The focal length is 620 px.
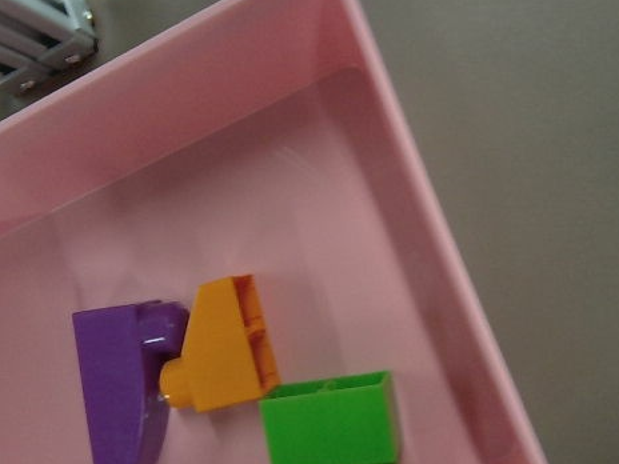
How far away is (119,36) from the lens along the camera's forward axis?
0.37 m

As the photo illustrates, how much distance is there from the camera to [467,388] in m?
0.31

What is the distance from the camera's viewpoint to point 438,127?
0.32 m

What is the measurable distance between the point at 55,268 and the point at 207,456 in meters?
0.15

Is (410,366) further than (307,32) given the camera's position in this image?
Yes

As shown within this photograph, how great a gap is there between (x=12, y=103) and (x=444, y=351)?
29.9 cm

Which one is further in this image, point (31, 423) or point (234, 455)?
point (31, 423)

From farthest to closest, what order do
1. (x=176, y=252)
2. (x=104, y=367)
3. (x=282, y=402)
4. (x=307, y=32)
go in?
(x=176, y=252) > (x=104, y=367) > (x=282, y=402) > (x=307, y=32)

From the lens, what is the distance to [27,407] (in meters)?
0.38

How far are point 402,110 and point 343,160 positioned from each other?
0.134 ft

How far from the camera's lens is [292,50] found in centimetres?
29.4

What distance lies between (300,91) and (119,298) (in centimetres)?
16.1

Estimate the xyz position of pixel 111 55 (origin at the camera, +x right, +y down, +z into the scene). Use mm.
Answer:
(-117, -104, 368)

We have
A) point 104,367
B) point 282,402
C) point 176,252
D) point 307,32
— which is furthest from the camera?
point 176,252

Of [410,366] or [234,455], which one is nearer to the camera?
[410,366]

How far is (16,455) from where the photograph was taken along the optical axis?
1.251 feet

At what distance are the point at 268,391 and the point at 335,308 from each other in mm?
56

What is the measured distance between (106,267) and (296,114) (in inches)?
5.73

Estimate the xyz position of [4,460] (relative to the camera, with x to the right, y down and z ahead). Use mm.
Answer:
(-189, 142, 384)

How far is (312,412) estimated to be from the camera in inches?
11.90

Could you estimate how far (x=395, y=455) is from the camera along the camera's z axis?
11.52 inches

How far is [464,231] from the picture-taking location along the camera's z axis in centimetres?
31.7

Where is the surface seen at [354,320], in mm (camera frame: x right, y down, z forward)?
(24, 48, 330)
